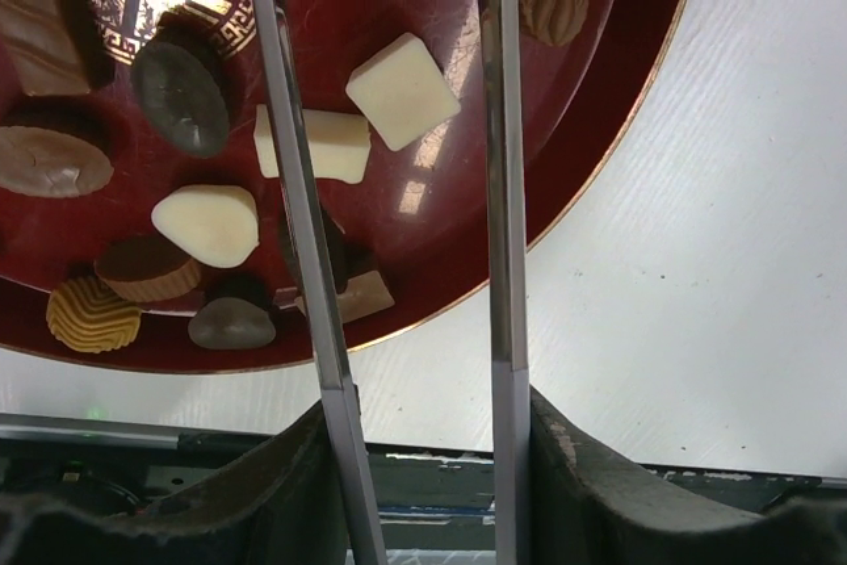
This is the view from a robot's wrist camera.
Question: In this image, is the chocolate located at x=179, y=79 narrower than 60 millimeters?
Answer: Yes.

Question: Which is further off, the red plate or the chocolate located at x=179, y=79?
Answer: The red plate.

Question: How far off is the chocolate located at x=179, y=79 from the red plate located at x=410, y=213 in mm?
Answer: 93 millimeters.

